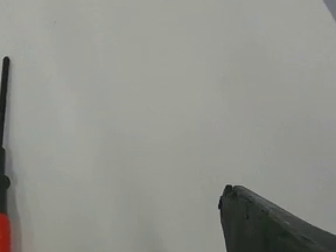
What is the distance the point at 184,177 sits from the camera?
0.958 ft

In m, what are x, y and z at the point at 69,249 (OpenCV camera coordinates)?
(-0.053, 0.067, 0.266)

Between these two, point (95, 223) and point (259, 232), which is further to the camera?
point (95, 223)

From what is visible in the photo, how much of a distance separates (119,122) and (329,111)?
12.6cm

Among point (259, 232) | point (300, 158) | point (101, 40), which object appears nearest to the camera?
point (259, 232)

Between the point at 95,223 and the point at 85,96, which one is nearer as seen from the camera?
the point at 95,223

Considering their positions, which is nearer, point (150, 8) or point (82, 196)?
point (82, 196)

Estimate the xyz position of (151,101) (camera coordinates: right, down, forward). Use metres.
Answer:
(-0.011, -0.014, 0.312)

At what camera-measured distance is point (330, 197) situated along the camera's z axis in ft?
0.971

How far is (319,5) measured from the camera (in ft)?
1.179

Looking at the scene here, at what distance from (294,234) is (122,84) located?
0.221 m

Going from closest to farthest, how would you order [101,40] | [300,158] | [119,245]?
[119,245]
[300,158]
[101,40]

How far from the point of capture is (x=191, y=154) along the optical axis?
299mm

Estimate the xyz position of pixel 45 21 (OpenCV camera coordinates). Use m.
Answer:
(-0.083, -0.070, 0.333)

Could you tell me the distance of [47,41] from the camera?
32.5 cm

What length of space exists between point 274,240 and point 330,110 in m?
0.224

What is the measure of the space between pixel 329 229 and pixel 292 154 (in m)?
0.046

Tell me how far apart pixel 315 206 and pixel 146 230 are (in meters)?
0.094

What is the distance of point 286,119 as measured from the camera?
1.037ft

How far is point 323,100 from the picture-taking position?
1.067 ft

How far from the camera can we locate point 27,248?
0.867 feet

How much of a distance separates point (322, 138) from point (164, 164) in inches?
3.71

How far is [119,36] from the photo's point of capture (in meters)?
0.332
